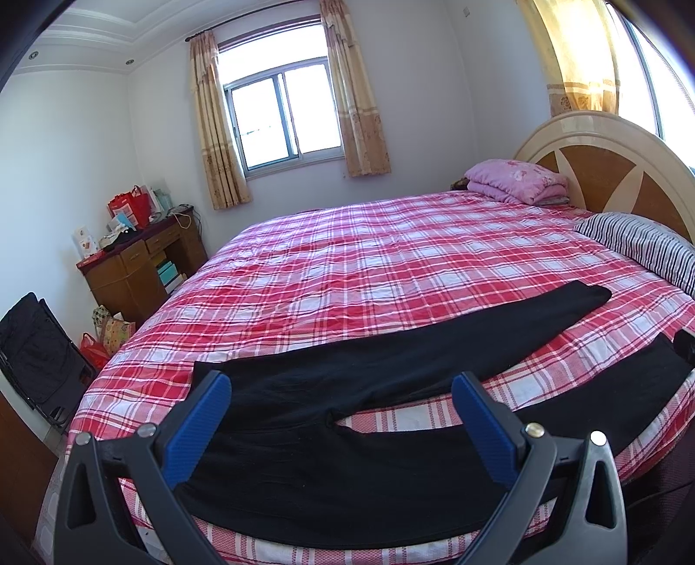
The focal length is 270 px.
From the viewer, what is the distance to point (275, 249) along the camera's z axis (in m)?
1.013

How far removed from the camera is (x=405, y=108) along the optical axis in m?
1.876

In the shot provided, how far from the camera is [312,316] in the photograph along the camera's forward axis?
0.554m

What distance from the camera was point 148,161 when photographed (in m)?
2.014

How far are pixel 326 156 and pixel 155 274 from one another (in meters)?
1.759

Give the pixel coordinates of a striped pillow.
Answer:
(643,248)

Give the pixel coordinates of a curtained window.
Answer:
(282, 117)

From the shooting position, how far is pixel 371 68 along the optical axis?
5.569 ft

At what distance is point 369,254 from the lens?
800 millimetres

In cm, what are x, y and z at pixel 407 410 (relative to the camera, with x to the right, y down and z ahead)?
(8.9, 14.9, 32.1)

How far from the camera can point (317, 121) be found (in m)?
2.045

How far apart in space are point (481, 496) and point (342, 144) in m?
2.366

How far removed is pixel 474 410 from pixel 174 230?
2523 millimetres

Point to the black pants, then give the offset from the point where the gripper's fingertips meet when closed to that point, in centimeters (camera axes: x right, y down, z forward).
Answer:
[348, 443], offset (1.0, 14.0, 15.3)

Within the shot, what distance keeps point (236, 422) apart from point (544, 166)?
6.322 feet

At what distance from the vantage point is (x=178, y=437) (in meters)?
0.066

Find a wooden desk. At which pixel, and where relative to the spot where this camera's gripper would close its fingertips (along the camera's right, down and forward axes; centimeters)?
[139,265], offset (-145.3, -26.1, 139.7)

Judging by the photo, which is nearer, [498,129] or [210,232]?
[498,129]

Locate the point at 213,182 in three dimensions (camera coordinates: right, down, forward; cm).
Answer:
(-117.2, -105.7, 210.6)

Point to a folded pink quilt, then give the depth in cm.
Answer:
(517,181), 102.9 cm

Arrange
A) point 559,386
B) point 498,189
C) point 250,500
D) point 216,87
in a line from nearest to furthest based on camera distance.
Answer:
point 250,500, point 559,386, point 498,189, point 216,87

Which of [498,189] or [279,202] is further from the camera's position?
[279,202]

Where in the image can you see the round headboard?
[608, 161]
